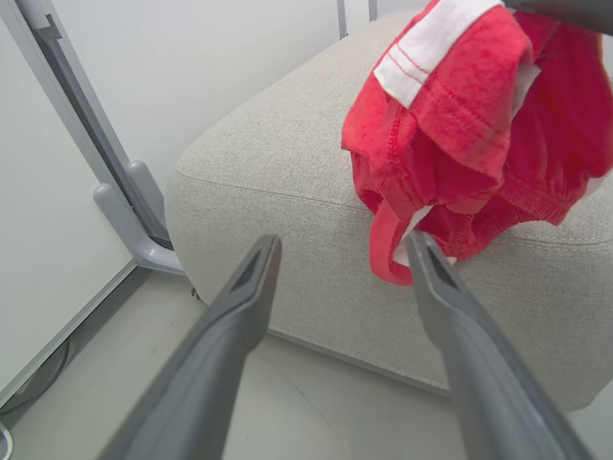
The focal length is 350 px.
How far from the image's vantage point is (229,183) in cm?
39.9

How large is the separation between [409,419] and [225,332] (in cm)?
49.6

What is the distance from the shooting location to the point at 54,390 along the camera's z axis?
634 mm

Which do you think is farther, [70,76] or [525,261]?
[70,76]

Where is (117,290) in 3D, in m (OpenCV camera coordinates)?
(-0.400, 0.128, 0.791)

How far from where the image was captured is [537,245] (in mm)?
252

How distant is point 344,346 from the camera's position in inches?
16.88

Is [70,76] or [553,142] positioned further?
[70,76]

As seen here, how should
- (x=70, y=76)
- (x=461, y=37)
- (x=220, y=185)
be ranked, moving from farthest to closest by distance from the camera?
(x=70, y=76)
(x=220, y=185)
(x=461, y=37)

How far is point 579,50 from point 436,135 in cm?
8.0

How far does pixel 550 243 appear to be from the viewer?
0.817 ft

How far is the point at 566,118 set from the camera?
0.494ft

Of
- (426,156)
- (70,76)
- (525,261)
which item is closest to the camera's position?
(426,156)

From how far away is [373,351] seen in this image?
404 mm

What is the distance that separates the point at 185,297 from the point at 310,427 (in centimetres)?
37.4

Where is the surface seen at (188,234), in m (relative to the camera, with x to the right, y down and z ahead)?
(-0.145, 0.004, 0.451)

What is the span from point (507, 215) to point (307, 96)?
351 mm

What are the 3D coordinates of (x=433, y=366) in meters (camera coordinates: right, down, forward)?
(0.137, 0.148, 0.364)

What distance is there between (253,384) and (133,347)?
25.3 cm

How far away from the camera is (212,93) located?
839mm

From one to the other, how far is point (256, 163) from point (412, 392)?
1.294 feet

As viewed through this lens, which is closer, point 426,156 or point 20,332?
point 426,156

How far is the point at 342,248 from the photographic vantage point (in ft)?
1.088
